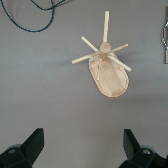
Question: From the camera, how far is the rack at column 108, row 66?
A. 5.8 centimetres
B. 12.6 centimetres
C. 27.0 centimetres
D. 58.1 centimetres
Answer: D

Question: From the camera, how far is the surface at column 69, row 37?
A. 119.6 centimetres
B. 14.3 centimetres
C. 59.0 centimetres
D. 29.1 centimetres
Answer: C

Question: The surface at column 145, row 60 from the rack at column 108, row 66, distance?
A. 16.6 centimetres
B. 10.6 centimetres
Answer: A

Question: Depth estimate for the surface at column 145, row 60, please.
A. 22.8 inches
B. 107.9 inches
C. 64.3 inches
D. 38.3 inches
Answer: A

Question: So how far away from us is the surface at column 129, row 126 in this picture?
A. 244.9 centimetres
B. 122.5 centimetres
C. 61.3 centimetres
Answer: C

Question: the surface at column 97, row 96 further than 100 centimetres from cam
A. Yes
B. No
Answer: B

